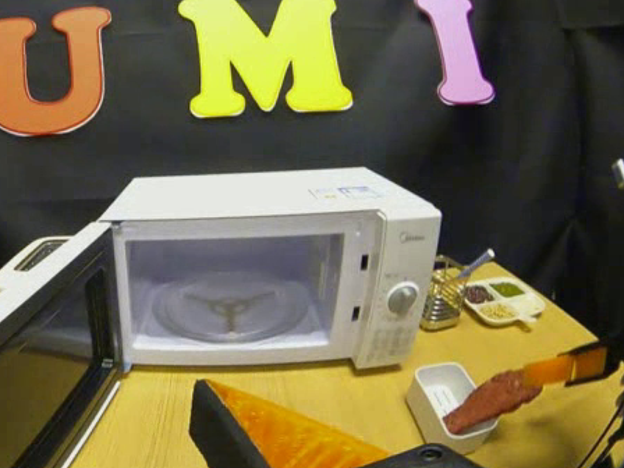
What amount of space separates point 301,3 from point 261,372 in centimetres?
79.3

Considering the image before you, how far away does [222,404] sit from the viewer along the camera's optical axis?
0.429 feet

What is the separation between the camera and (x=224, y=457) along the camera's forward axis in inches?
4.61

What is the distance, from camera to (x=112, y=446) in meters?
0.39

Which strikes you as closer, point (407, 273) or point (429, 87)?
point (407, 273)

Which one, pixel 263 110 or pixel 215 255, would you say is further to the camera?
pixel 263 110

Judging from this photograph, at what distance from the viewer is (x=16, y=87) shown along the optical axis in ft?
2.20

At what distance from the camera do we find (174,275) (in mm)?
670

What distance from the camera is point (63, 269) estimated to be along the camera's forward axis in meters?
0.32

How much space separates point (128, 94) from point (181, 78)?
112 mm

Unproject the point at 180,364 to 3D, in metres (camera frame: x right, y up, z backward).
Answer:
(-0.155, -0.192, -0.536)

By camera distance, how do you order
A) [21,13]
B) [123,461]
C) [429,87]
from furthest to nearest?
[429,87], [21,13], [123,461]

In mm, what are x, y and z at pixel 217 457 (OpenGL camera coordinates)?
(-20, -78, -122)

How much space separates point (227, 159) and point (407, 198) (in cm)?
44.6

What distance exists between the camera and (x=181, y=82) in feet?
2.63

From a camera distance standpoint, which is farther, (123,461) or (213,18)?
(213,18)

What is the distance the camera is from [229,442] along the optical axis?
116 millimetres

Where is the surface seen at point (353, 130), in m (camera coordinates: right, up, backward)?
(0.098, 0.239, -0.935)

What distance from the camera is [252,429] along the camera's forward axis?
119mm

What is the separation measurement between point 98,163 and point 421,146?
27.43 inches

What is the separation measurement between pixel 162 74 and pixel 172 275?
17.61 inches

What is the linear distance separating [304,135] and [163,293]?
47.0 cm

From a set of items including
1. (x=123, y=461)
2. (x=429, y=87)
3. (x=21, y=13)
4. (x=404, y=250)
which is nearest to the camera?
(x=123, y=461)
